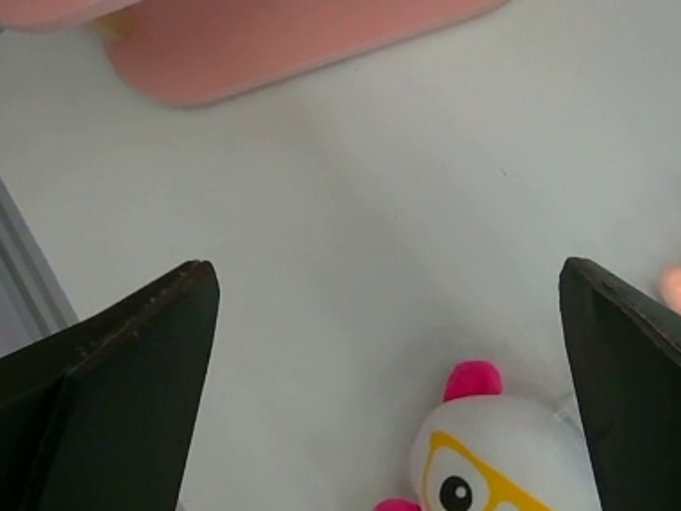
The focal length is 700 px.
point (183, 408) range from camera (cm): 13.2
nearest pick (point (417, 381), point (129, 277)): point (417, 381)
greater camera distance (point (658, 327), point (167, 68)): point (167, 68)
